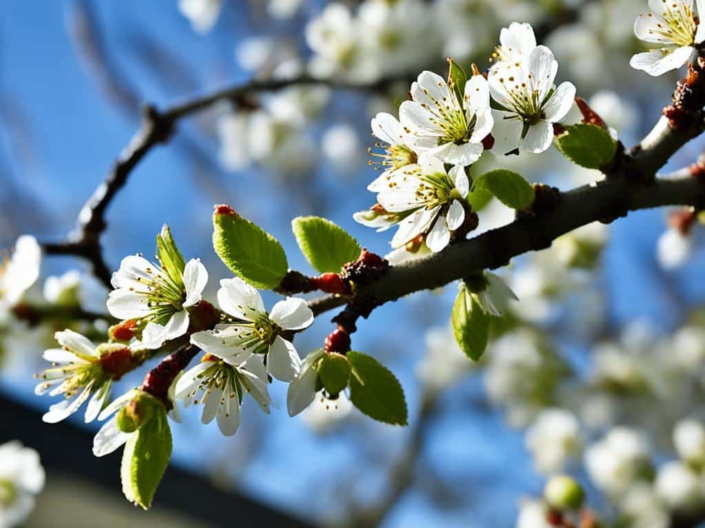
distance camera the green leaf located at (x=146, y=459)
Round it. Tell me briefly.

It's 9in away.

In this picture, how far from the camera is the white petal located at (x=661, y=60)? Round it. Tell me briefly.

It's about 9in away.

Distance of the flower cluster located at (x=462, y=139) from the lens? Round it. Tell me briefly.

Close to 9in.

